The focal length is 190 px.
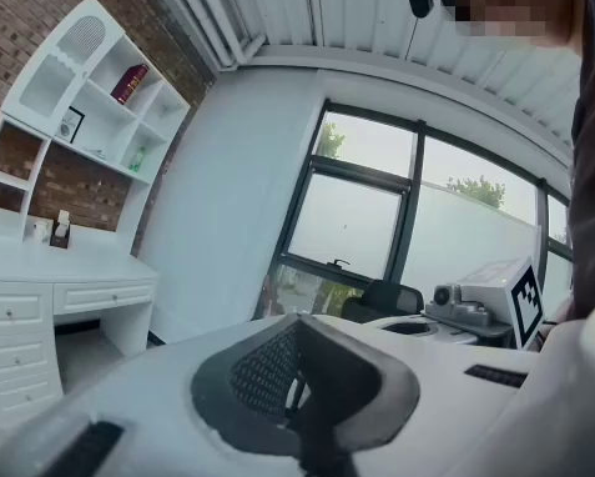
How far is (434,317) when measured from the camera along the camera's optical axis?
15.3 centimetres

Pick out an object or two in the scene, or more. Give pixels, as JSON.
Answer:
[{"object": "book", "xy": [129, 83]}]

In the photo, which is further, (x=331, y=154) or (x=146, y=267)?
(x=331, y=154)

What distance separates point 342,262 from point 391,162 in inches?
38.57

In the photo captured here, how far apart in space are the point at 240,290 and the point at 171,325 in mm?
720

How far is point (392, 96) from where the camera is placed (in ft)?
4.166

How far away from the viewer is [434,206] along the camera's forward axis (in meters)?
1.367

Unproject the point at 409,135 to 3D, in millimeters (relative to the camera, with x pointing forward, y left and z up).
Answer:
(1486, -1079, 967)

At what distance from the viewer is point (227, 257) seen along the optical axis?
1284 millimetres

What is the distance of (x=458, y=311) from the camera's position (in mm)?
128

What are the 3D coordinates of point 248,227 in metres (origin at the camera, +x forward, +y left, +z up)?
(1.280, 0.337, 0.072)

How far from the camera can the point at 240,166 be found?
4.369 ft

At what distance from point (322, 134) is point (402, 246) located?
3.975 ft

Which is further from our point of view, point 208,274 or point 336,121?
point 336,121

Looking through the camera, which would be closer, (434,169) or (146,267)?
(146,267)

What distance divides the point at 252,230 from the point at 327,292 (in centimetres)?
75.4

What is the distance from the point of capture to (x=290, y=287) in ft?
4.954

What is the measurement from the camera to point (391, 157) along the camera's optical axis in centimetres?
149.2
